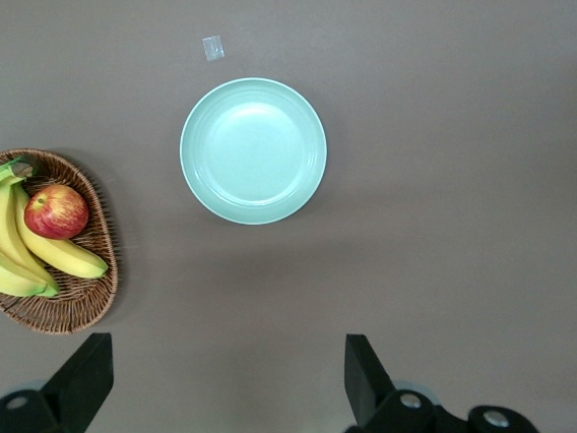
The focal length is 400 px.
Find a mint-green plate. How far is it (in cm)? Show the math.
Pixel: (253, 143)
Edge pixels: (180, 151), (326, 151)
Apparent span = 326 - 180 = 146 px
Physical span ~ 19.7 cm
Depth = focal length * physical span / apparent span = 400 * 19.7 / 146 = 54.0 cm
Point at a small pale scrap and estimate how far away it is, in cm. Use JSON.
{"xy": [214, 52], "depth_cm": 53.0}
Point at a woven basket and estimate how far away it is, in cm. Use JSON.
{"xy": [83, 301], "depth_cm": 59.5}
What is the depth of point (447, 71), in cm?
52.0
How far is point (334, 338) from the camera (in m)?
0.598
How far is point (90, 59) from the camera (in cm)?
53.9
